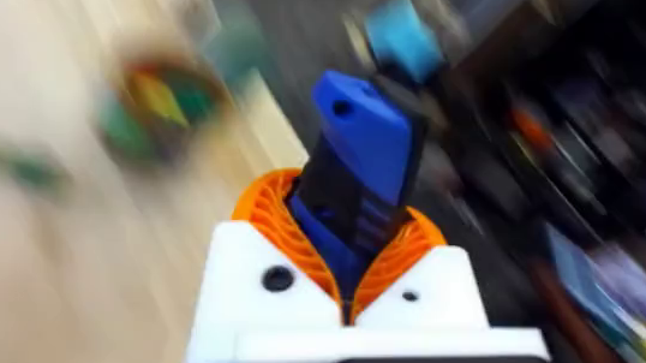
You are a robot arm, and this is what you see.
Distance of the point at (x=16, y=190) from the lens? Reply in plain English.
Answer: It's 41.7 cm away.
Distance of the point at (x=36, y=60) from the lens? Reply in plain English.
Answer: It's 53.5 cm away.
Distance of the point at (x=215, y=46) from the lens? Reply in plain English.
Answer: It's 66.6 cm away.
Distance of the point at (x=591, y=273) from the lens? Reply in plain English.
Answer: It's 144.9 cm away.
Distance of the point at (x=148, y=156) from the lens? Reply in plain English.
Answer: It's 50.0 cm away.
